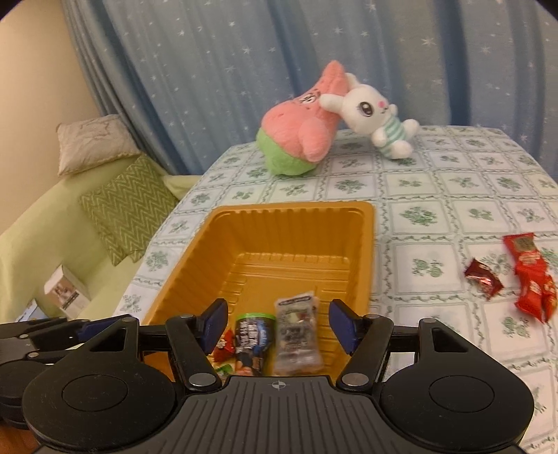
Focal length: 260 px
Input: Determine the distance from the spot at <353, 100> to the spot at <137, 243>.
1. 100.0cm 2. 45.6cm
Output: 1. 100.0cm
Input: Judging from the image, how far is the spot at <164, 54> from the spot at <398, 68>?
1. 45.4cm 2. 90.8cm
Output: 2. 90.8cm
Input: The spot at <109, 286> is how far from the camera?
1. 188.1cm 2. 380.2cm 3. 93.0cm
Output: 3. 93.0cm
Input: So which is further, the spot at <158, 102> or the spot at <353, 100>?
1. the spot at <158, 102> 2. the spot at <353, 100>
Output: 1. the spot at <158, 102>
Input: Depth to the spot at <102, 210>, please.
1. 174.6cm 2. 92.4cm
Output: 2. 92.4cm
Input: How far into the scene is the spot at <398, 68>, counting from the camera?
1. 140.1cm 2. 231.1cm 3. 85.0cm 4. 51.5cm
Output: 4. 51.5cm
